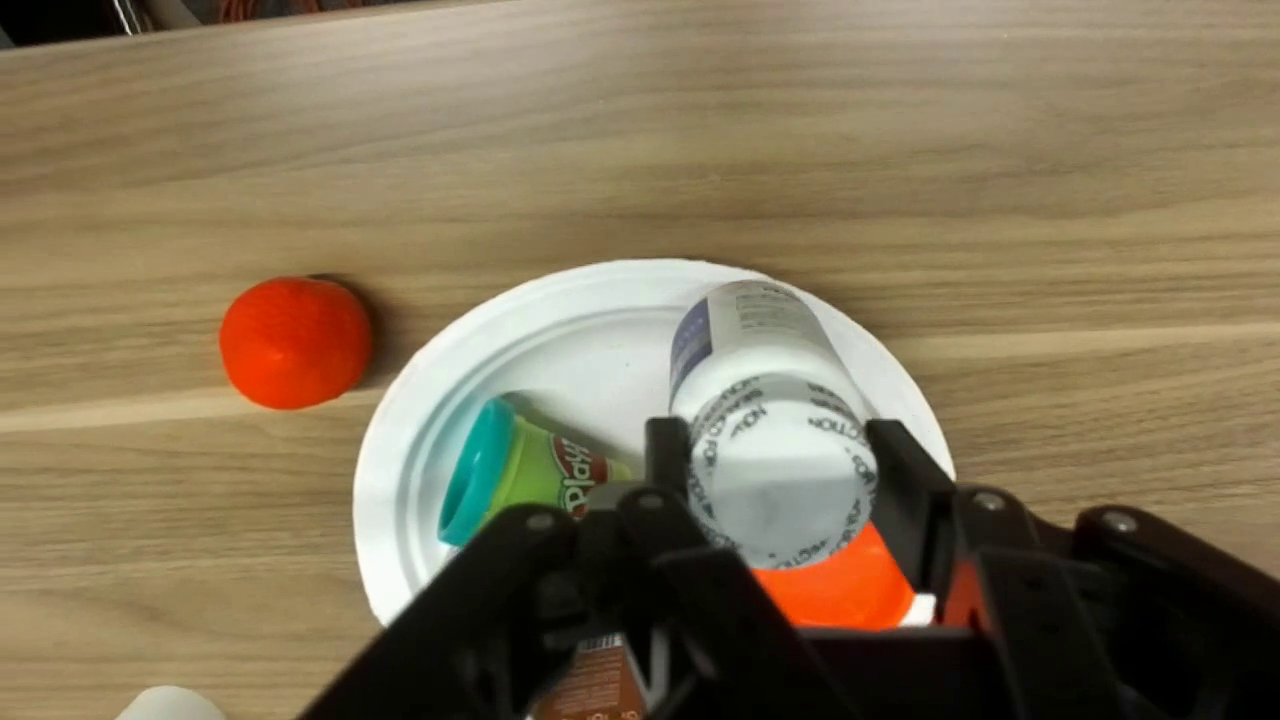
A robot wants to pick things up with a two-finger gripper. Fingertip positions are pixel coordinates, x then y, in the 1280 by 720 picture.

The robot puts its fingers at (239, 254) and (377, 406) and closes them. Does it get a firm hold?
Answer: Yes

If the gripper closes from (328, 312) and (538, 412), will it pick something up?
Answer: No

